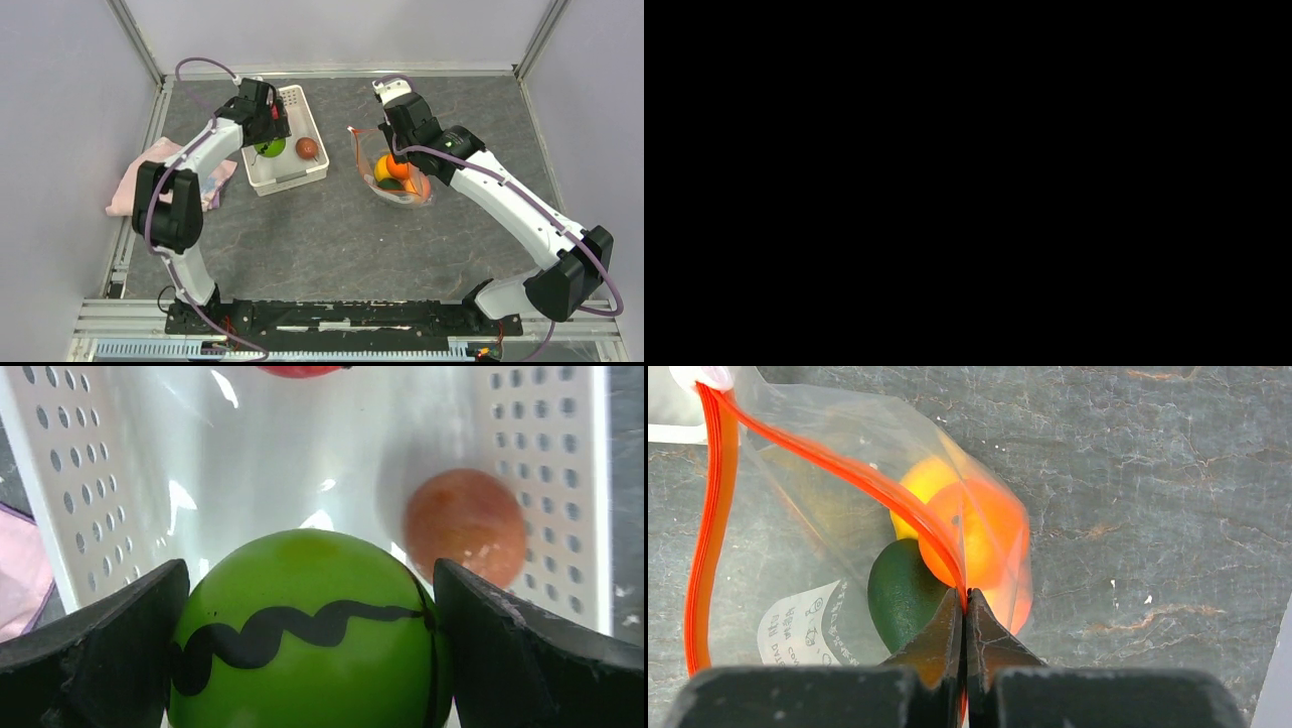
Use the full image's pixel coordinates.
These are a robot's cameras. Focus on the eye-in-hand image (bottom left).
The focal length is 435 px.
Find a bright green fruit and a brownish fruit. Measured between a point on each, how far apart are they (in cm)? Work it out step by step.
Bright green fruit: pixel (310, 678), depth ≈ 9.2 cm
Brownish fruit: pixel (466, 525), depth ≈ 19.3 cm
Gap across the image ≈ 7.4 cm
Depth gap = 19.3 - 9.2 = 10.1 cm
Straight-line distance = √(gap across the image² + depth gap²) = √(7.4² + 10.1²) = 12.5 cm
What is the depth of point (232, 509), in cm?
22.9
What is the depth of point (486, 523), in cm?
19.3
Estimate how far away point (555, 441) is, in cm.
18.8
